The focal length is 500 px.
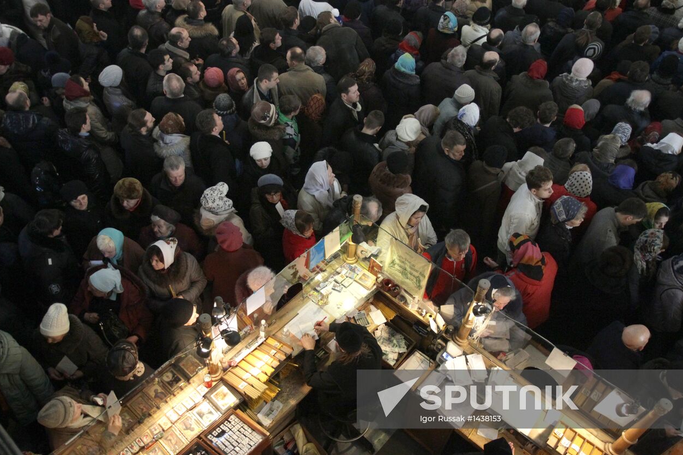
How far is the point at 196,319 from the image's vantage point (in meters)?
4.61

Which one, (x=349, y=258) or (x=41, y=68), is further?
(x=41, y=68)

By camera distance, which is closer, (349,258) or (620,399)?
(620,399)

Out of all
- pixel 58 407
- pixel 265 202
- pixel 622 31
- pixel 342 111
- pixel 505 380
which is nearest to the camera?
pixel 58 407

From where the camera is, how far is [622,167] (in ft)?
20.1

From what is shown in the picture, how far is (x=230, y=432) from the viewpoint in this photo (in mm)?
4158

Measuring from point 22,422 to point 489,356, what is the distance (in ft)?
14.1

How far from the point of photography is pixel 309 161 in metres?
7.43

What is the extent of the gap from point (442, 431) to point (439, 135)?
12.1ft

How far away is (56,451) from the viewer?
3665 millimetres

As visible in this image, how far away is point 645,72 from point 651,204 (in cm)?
266

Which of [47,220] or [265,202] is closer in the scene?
[47,220]

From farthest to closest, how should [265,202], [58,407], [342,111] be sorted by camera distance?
[342,111]
[265,202]
[58,407]

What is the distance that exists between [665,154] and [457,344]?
4.08 m

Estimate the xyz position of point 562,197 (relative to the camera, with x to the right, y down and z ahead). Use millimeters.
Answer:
(2361, -317, 5437)

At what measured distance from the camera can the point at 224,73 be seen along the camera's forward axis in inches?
297

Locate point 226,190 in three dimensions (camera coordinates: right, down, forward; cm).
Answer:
(-127, -40, 552)

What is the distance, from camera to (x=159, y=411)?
4175 millimetres

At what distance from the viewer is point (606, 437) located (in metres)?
4.24

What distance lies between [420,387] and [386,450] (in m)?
0.99

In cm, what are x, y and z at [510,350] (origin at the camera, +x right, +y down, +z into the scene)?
(154, 112, 465)

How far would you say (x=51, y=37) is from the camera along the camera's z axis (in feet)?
25.9

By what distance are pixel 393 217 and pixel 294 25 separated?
4227 millimetres
